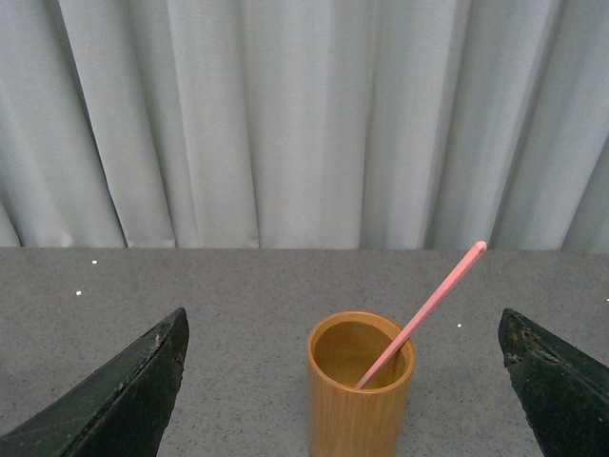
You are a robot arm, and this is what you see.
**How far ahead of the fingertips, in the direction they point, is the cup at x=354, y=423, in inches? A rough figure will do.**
3 inches

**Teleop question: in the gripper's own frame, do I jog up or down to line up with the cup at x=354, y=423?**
down

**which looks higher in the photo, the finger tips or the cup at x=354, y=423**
the finger tips

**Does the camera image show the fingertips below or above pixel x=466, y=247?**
below

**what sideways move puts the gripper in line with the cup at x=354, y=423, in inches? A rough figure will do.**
right 1 inch

